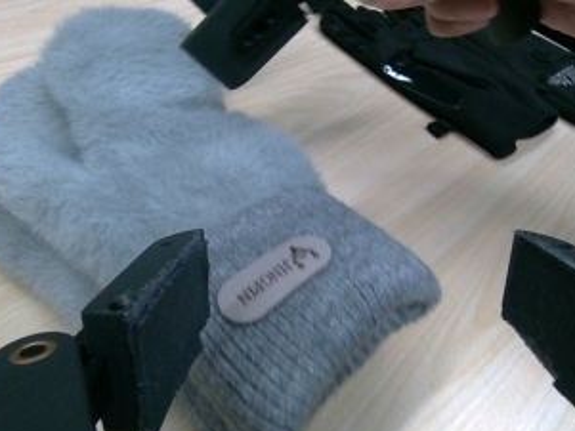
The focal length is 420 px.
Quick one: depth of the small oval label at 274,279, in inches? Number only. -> 4.6
